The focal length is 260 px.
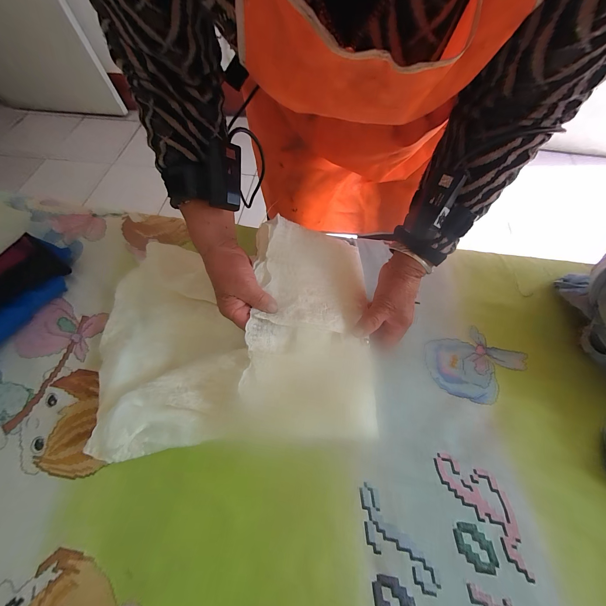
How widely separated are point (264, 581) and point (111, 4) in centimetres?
55.9

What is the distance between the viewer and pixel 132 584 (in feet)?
0.947

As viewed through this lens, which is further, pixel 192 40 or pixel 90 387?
pixel 90 387

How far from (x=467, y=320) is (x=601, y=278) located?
16.6 centimetres

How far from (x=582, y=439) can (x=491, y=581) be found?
22.1 cm

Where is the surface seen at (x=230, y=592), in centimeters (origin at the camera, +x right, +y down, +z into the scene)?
(-7.8, 31.6, 28.7)

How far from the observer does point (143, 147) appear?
1.828m

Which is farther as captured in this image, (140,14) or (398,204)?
(398,204)

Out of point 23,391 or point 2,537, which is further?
point 23,391

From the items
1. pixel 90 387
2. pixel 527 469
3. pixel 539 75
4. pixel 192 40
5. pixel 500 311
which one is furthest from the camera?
pixel 500 311

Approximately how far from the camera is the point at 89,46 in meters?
1.491

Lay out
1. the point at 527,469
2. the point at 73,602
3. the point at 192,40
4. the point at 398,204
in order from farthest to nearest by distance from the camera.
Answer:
the point at 398,204 > the point at 527,469 > the point at 73,602 > the point at 192,40

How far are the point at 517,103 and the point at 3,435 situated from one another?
0.701 m

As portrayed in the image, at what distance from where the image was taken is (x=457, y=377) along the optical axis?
39.8 cm

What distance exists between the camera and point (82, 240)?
0.489 m

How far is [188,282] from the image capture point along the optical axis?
422 millimetres

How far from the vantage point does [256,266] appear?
0.355 m

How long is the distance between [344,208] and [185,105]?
1.243 ft

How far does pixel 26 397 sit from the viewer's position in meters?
0.379

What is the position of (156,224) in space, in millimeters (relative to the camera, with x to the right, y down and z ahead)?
(-292, -156, 526)

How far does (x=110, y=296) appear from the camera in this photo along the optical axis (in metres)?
0.456

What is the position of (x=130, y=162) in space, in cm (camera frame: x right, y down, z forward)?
(-113.7, -92.8, 173.9)

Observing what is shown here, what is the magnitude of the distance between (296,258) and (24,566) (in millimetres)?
474
